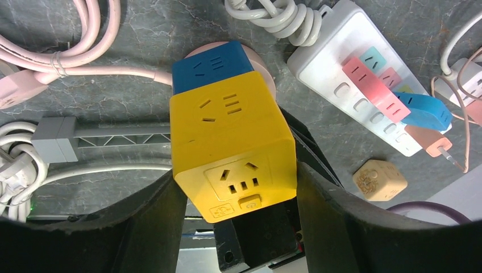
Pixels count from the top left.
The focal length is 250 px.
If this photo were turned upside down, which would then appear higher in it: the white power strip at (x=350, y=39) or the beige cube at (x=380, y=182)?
the beige cube
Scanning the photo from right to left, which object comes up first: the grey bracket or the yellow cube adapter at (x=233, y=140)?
the yellow cube adapter
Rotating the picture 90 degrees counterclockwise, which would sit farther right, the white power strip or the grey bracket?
the grey bracket
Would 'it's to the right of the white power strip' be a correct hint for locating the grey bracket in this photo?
no
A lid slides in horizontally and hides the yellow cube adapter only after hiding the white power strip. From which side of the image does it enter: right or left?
right
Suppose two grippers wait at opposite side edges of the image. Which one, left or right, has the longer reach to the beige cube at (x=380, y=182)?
left
